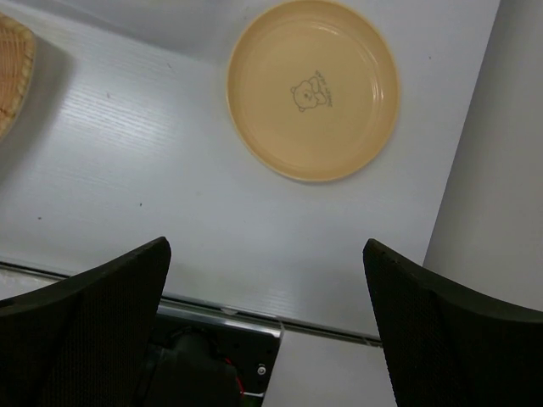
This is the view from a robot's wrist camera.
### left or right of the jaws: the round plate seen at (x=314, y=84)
Right.

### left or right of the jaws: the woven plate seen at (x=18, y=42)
Left.

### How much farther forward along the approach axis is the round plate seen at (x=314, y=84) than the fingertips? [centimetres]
27.1 cm.

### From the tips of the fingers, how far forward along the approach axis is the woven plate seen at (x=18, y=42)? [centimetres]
22.1 cm.

